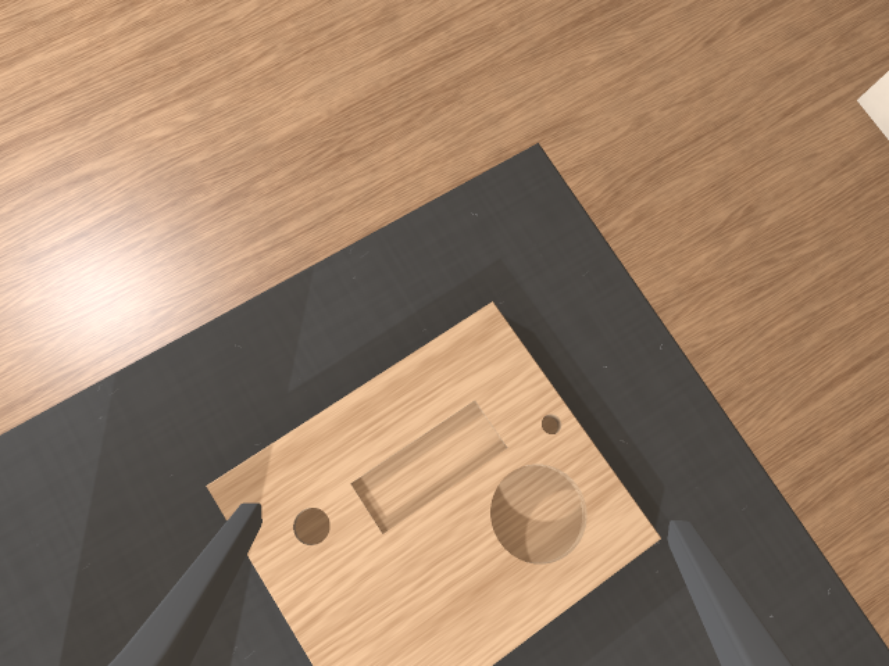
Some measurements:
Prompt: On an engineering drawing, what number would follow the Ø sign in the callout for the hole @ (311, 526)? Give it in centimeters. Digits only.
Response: 2

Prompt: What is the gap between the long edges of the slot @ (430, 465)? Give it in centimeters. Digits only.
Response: 3

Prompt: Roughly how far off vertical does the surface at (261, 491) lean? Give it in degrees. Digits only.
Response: 90

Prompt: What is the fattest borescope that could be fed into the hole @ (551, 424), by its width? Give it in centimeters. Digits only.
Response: 1

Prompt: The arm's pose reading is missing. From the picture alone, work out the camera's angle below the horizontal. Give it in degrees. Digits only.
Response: 76

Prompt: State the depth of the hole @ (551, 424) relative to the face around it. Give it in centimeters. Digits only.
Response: 1

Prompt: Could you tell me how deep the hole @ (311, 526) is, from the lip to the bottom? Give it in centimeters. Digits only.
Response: 1

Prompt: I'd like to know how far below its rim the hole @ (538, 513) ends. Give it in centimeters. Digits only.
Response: 1

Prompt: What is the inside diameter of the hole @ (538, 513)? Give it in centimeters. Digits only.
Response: 5

